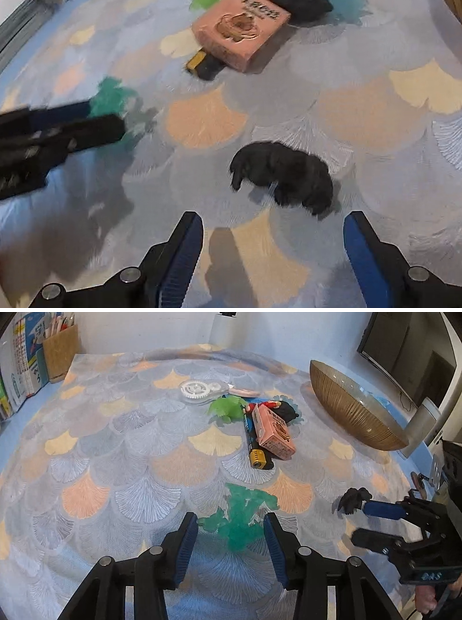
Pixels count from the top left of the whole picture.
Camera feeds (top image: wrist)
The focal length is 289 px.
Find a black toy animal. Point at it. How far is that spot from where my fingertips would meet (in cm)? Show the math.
Where the fingertips would meet: at (272, 220), depth ≈ 12.9 cm
Black toy animal: at (284, 174), depth ≈ 12.2 cm
Forward = object depth - fingertip depth = 12.2 - 12.9 = -0.7 cm
Right of the fingertips ≈ 0.5 cm
Down from the fingertips ≈ -2.2 cm
Total distance = √(forward² + right² + down²) = √((-0.7)² + 0.5² + (-2.2)²) = 2.4 cm
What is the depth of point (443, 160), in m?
0.13
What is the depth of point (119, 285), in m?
0.07
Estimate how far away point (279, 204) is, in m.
0.14
